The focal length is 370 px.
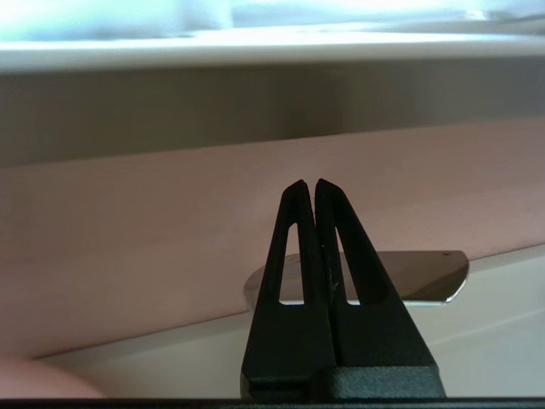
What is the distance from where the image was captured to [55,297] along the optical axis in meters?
0.199

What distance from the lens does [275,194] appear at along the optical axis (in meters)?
0.215

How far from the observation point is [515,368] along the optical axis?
0.302 m

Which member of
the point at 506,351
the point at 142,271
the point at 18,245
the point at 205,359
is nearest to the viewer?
the point at 18,245

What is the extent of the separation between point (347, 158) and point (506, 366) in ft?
0.784

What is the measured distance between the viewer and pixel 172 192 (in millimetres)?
194

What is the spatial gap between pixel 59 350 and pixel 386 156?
22.7 centimetres

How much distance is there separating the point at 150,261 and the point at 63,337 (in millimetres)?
68

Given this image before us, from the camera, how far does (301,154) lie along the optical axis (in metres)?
0.209

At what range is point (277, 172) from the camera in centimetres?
20.9

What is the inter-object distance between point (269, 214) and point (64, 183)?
0.350ft

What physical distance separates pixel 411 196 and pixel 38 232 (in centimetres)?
22.0

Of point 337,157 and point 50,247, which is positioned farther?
point 337,157

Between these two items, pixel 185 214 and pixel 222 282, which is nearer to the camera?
pixel 185 214

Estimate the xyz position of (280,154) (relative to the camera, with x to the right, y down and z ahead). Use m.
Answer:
(0.004, -0.027, 0.205)

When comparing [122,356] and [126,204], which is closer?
[126,204]

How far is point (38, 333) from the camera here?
206 mm

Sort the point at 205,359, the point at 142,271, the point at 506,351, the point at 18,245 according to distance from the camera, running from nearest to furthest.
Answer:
the point at 18,245 < the point at 142,271 < the point at 205,359 < the point at 506,351

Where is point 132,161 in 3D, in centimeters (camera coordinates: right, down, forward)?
(-6.7, -2.1, 17.8)

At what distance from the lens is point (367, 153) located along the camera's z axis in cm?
22.3

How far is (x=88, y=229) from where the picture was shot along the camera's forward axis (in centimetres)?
18.8

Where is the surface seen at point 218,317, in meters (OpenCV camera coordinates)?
(-0.036, 0.075, 0.244)

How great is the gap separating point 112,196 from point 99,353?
10.6cm
